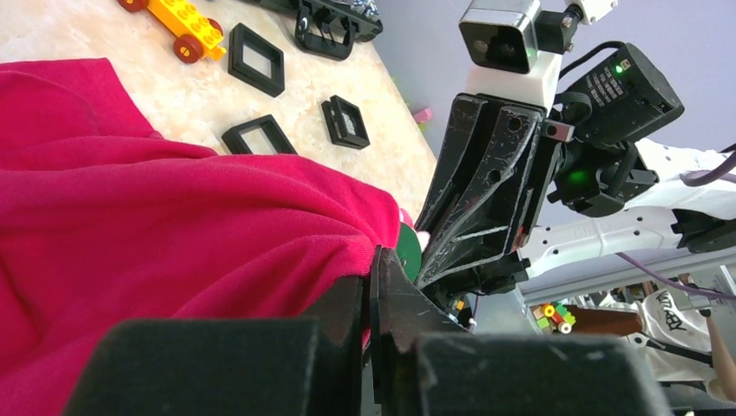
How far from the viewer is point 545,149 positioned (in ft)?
0.774

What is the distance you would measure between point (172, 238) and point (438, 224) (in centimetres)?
14.4

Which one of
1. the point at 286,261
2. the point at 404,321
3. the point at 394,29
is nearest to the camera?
the point at 404,321

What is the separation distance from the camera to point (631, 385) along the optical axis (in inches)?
1.24

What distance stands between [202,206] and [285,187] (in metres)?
0.042

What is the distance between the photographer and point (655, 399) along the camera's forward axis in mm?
31

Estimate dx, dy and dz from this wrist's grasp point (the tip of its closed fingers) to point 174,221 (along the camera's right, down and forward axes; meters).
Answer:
(-0.093, -0.013, 0.023)

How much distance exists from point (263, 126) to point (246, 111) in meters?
0.026

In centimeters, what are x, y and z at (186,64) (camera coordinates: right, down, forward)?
(-20.3, -15.5, 40.2)

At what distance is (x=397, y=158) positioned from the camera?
0.697m

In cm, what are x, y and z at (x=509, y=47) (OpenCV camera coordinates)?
(7.8, -9.3, 21.5)

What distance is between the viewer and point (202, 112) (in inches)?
15.63

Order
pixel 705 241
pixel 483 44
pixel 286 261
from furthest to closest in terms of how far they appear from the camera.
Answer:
pixel 705 241 → pixel 483 44 → pixel 286 261

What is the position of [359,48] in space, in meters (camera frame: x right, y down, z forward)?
(-0.029, -0.319, 0.744)

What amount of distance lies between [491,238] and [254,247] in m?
0.163

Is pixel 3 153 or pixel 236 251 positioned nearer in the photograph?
pixel 236 251

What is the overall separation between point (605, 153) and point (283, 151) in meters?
0.337

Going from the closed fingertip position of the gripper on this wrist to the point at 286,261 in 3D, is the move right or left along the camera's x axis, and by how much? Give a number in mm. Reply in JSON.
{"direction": "left", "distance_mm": 30}

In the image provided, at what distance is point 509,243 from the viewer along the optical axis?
0.256 metres

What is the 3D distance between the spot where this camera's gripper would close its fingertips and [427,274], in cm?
8.2

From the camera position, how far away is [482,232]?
0.241 m

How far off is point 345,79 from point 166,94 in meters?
0.342

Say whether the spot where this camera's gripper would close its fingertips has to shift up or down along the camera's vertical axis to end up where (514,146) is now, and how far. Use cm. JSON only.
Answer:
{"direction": "up", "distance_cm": 5.5}

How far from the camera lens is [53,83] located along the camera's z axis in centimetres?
27.0

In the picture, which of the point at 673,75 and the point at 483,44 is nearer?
the point at 483,44

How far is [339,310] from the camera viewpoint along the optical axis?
3.44 inches

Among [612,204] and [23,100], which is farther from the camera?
[612,204]
